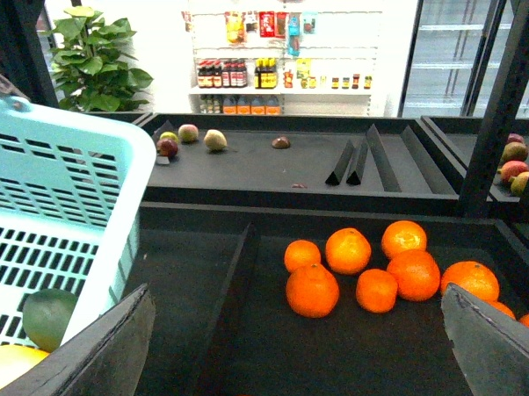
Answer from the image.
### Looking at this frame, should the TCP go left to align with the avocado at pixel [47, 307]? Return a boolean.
True

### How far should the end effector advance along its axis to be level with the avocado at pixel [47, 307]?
17.5 centimetres.

